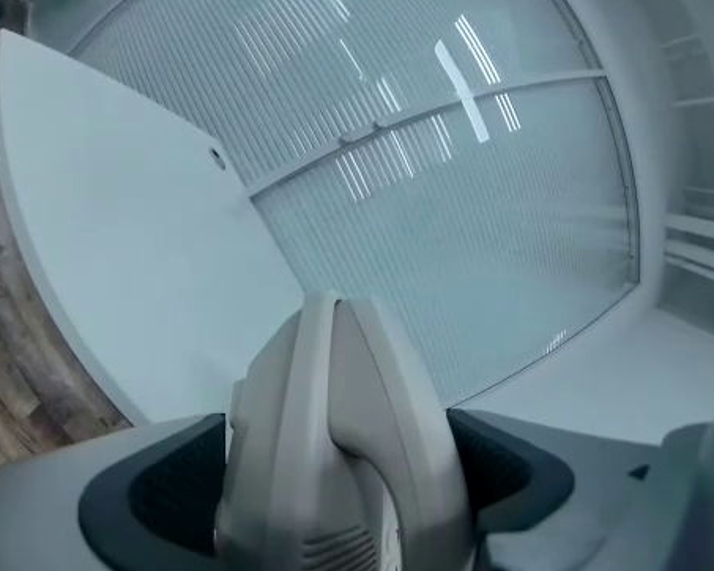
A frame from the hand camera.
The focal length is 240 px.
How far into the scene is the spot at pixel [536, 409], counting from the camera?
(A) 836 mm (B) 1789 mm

A

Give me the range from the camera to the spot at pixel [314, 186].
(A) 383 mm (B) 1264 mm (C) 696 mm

C

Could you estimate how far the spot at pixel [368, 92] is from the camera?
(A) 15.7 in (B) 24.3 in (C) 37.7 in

B

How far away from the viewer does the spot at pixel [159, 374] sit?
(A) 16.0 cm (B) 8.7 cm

A

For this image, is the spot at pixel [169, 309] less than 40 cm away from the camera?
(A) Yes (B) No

A

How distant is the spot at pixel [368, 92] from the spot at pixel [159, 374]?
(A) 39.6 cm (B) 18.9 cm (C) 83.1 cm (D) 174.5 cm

C

